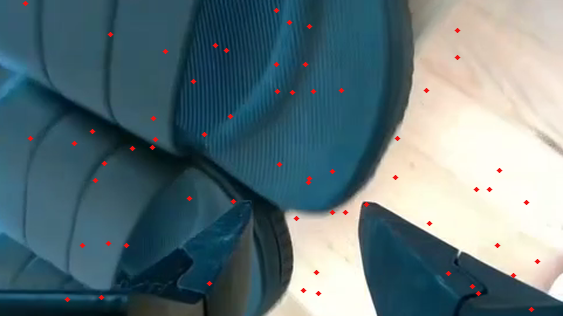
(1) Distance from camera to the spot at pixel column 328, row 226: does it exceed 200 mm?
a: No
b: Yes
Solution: b
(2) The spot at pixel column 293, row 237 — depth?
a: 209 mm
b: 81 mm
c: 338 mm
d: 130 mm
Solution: c
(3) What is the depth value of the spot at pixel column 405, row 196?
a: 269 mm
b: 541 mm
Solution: a
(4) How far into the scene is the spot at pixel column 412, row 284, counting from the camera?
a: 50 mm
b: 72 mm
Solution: b
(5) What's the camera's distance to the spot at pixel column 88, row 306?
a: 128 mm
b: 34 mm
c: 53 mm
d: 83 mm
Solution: b
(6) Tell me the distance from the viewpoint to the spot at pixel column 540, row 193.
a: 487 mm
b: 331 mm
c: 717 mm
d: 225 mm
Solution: d
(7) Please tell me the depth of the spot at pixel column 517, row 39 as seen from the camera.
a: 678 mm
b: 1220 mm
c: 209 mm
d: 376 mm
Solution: c
